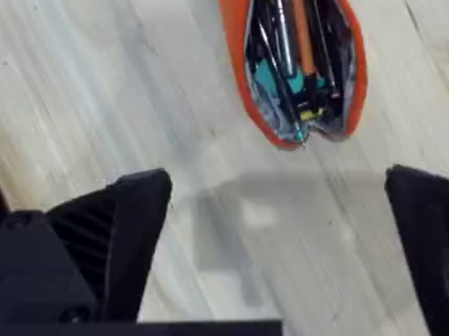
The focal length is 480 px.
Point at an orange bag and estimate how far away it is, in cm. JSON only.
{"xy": [302, 97], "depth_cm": 41.2}
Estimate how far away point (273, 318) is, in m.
0.437
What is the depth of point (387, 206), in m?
0.438
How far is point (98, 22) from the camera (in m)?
0.431
